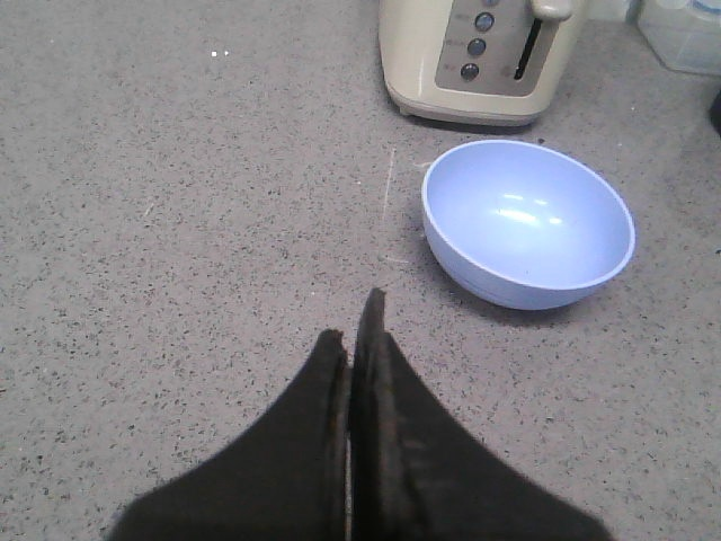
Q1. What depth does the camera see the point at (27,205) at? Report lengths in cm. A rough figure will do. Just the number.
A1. 38

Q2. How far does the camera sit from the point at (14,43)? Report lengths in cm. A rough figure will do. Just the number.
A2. 51

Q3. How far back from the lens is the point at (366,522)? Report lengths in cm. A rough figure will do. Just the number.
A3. 8

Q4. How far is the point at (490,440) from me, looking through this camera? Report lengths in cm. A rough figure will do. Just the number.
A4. 30

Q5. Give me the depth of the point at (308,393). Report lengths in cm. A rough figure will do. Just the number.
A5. 9

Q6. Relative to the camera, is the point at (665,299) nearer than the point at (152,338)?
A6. Nope

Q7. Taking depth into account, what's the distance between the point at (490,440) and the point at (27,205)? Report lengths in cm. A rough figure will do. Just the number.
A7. 33

